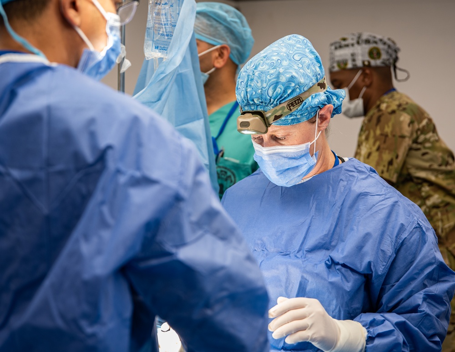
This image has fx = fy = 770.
> Which is closest to the camera between the white surgical mask @ x=286, y=161 and the blue lanyard @ x=221, y=130?
a: the white surgical mask
b: the blue lanyard
a
> closer to camera: pixel x=250, y=192 or pixel x=223, y=25?
a: pixel x=223, y=25
b: pixel x=250, y=192
b
> Say the depth of the mask ear loop @ x=316, y=132.
a: 169 cm
b: 81 cm
c: 39 cm
a
> Please tell me the depth of the blue surgical cap @ x=285, y=80 as seen from the camera.
a: 89 cm
b: 161 cm
b
> Camera distance of pixel x=111, y=237?
a: 12 cm
b: 25 cm
c: 51 cm
d: 107 cm
d
> How far away does pixel x=364, y=145 sit from the point where this was shot?
a: 248 cm
b: 954 cm
c: 486 cm
a
